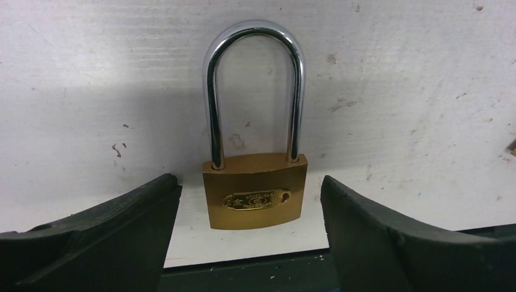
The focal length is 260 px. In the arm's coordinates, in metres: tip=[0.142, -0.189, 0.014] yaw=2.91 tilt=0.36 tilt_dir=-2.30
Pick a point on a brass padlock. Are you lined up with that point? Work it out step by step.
Brass padlock: pixel (255, 182)
Where the gripper would land: (247, 179)
Error right in the image ≈ 0.003 m
Error up in the image ≈ 0.003 m
Image right, in the arm's axes = (cos(yaw), sin(yaw)) = (cos(2.91), sin(2.91)) = (-0.973, 0.230)
Image up, in the arm's axes = (-sin(yaw), cos(yaw)) = (-0.230, -0.973)
Move = error right * image right + error up * image up = 0.003 * (-0.973, 0.230) + 0.003 * (-0.230, -0.973) = (-0.004, -0.002) m
New position = tip + move = (0.142, -0.189) + (-0.004, -0.002) = (0.138, -0.191) m
Length of the move = sqrt((-0.004)^2 + (-0.002)^2) = 0.004 m
Lined up (within 0.02 m)? 0.004 < 0.02, so yes
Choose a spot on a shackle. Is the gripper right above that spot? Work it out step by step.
Shackle: pixel (251, 27)
Where the gripper would land: (247, 179)
Error right in the image ≈ 0.004 m
Error up in the image ≈ 0.079 m
Image right, in the arm's axes = (cos(yaw), sin(yaw)) = (cos(2.91), sin(2.91)) = (-0.973, 0.230)
Image up, in the arm's axes = (-sin(yaw), cos(yaw)) = (-0.230, -0.973)
Move = error right * image right + error up * image up = 0.004 * (-0.973, 0.230) + 0.079 * (-0.230, -0.973) = (-0.022, -0.076) m
New position = tip + move = (0.142, -0.189) + (-0.022, -0.076) = (0.120, -0.265) m
Length of the move = sqrt((-0.022)^2 + (-0.076)^2) = 0.079 m
Lined up (within 0.02 m)? 0.079 >= 0.02, so no
